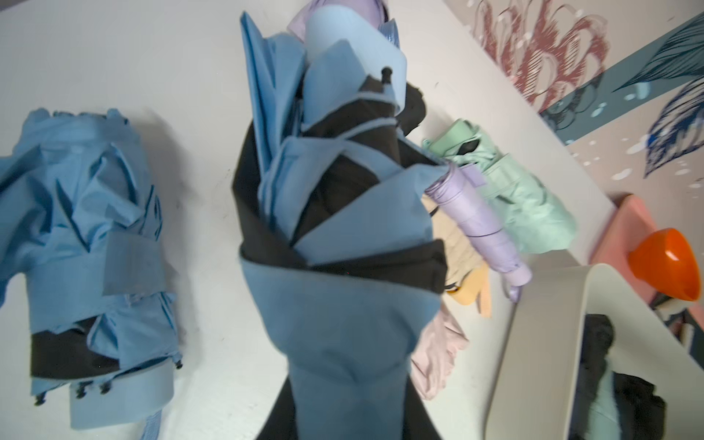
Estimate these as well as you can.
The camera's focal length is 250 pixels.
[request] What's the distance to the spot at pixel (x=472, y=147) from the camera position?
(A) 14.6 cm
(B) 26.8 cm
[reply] B
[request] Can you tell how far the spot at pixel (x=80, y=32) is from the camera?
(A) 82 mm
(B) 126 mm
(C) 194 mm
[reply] C
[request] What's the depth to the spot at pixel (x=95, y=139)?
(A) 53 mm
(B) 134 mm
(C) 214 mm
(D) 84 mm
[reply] B
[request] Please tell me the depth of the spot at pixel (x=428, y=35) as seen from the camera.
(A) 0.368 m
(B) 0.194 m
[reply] A
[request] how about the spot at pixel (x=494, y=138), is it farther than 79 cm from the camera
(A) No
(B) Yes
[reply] A
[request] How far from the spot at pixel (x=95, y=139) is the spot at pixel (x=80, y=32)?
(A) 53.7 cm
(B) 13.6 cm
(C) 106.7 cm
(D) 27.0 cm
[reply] B
